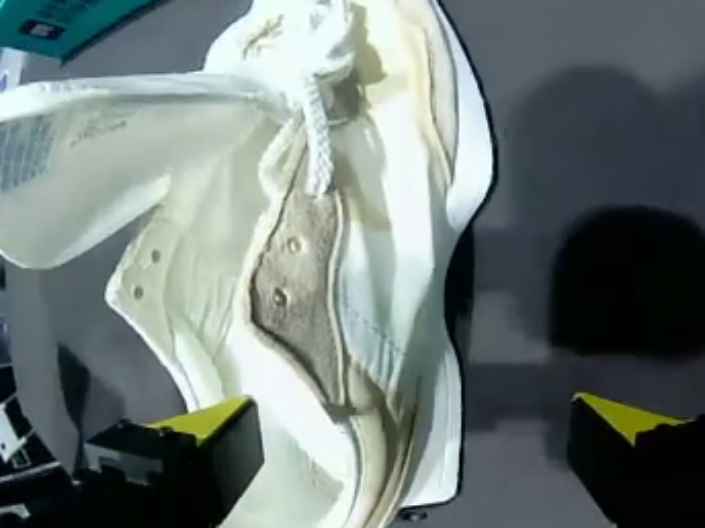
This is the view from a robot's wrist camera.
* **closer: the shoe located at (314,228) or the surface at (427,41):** the shoe located at (314,228)
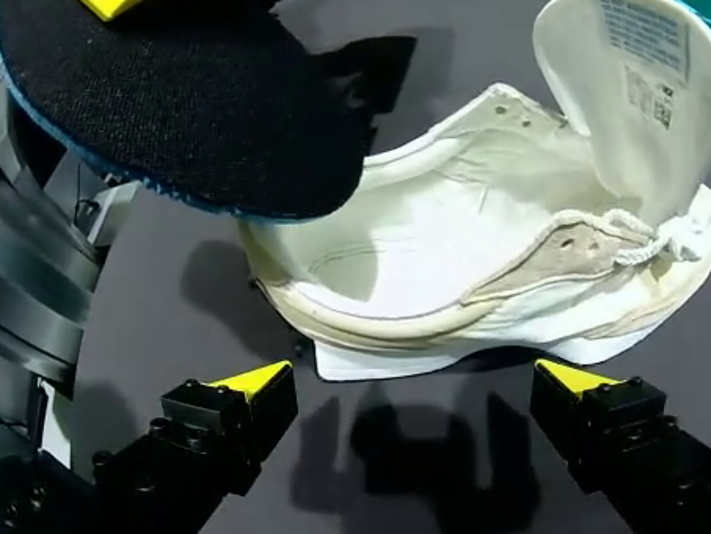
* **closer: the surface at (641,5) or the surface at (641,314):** the surface at (641,5)
